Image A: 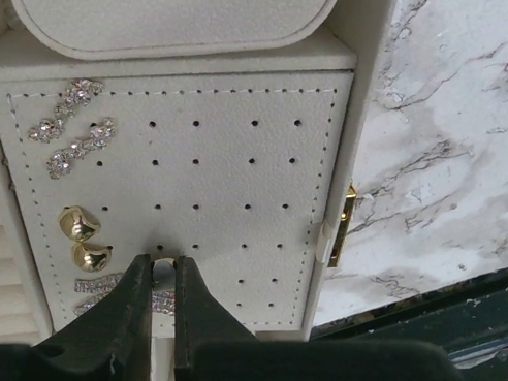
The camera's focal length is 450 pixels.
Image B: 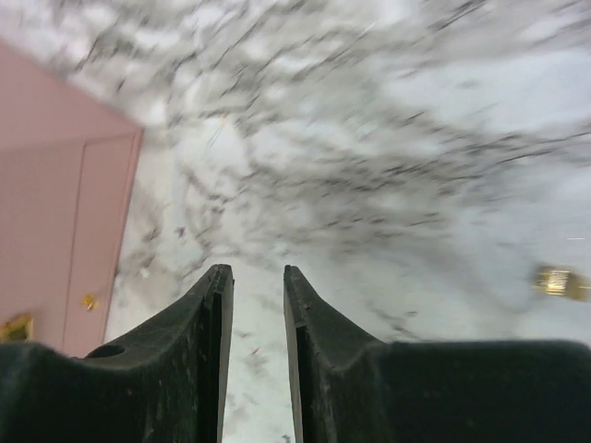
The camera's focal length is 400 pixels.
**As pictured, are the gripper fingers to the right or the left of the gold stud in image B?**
Left.

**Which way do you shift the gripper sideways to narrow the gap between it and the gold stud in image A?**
Left.

